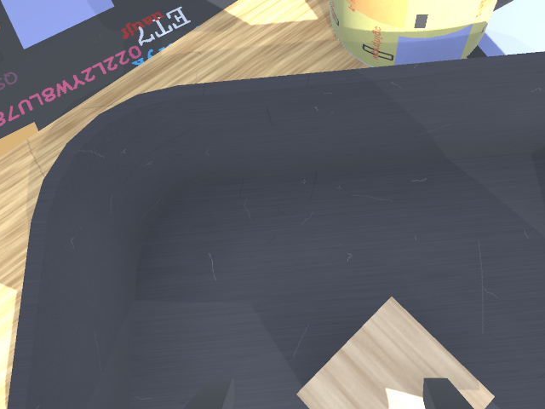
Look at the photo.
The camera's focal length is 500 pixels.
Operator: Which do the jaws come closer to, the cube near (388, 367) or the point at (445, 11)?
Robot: The cube near (388, 367).
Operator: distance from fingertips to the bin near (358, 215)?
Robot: Roughly 0.079 m.
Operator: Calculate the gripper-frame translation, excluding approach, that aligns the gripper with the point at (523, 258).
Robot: Right: 0.076 m; up: 0.014 m.
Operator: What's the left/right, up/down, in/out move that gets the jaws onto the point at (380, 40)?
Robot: Right: 0.021 m; up: 0.096 m; forward: 0.096 m.
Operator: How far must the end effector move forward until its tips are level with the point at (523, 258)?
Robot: Roughly 0.060 m.
